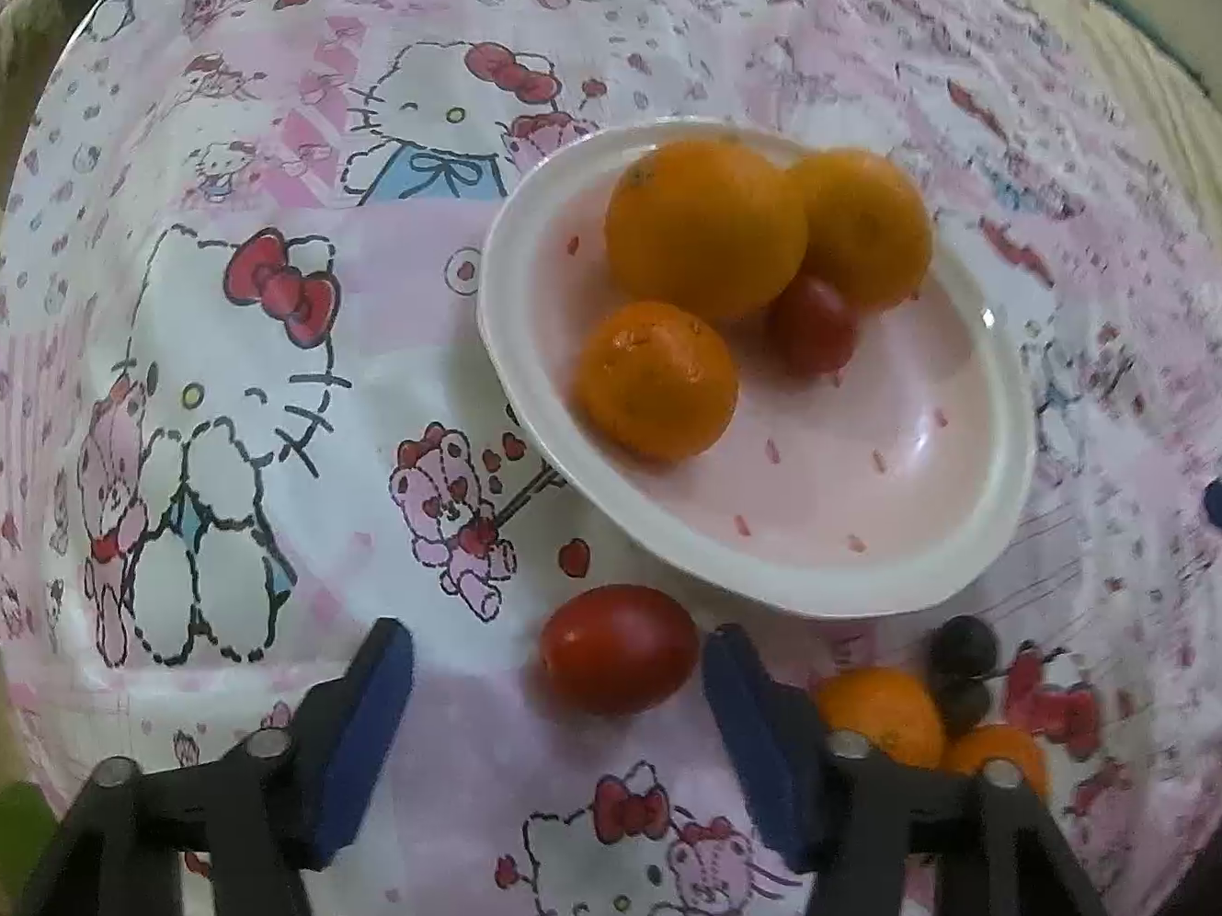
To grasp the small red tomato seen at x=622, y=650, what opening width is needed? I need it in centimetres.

~3.7 centimetres

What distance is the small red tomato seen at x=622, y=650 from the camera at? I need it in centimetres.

~12.6 centimetres

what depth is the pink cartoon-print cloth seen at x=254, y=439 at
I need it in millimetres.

~134 millimetres

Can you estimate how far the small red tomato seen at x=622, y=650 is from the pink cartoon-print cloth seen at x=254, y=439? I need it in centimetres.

~10.7 centimetres

